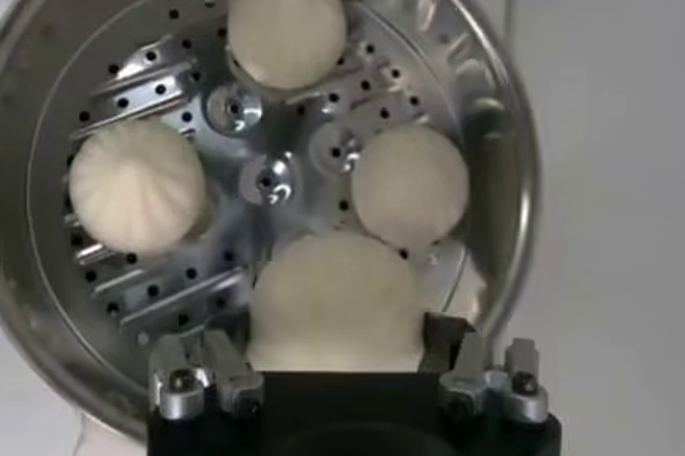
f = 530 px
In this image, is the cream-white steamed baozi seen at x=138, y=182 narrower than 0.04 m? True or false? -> false
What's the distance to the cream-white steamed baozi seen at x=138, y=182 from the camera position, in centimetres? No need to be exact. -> 27
